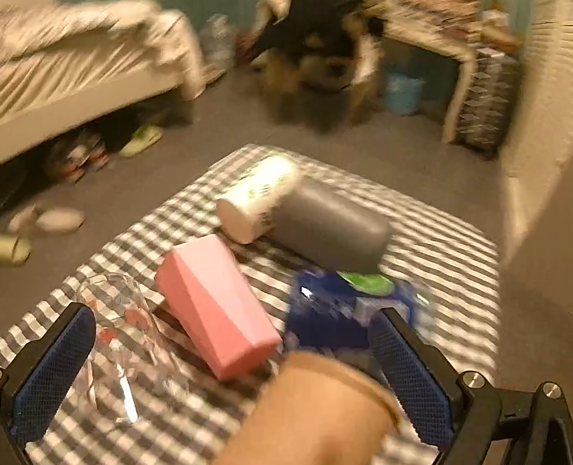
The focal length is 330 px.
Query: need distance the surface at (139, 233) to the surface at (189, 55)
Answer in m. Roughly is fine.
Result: Approximately 1.35 metres.
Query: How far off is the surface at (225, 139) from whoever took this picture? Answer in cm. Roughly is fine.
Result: Approximately 158 centimetres.
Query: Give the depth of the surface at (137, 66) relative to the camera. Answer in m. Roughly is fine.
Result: Approximately 1.16 metres.
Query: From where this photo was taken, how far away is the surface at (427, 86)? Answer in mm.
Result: Approximately 2137 millimetres.
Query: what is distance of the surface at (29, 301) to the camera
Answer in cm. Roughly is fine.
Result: Approximately 73 centimetres.
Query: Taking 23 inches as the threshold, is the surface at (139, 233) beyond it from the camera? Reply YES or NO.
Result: NO.
